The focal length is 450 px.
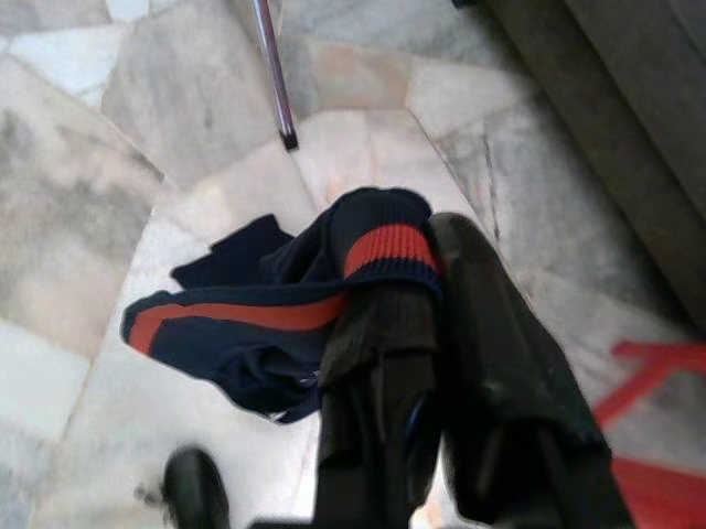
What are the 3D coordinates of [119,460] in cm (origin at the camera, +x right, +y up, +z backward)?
(-31.0, -26.9, -58.9)

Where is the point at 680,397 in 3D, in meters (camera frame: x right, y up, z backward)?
(0.564, -0.243, -0.771)

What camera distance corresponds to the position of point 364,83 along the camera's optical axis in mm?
799

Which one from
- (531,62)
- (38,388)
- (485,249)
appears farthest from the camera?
(531,62)

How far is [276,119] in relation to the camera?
29.51 inches

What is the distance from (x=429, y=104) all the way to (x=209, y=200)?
423 mm

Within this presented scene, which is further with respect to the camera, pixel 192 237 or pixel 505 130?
pixel 505 130

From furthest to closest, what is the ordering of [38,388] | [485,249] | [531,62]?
1. [531,62]
2. [38,388]
3. [485,249]

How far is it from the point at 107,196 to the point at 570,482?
2.451ft

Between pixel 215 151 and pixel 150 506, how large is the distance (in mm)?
517

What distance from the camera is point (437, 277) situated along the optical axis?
6.8 centimetres

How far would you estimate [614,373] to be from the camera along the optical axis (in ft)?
2.437

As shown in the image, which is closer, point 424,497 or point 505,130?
point 424,497

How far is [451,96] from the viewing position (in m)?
0.823

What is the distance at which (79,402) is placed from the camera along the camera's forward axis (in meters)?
0.601

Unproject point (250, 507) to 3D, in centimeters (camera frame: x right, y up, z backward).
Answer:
(-13.8, -33.6, -59.8)

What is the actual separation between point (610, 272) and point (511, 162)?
262 millimetres

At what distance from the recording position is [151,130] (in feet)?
2.346

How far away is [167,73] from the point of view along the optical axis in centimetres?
74.5

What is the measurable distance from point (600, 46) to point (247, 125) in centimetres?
52.8

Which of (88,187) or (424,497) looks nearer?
(424,497)

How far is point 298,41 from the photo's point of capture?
800 mm

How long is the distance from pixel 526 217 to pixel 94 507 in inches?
30.52
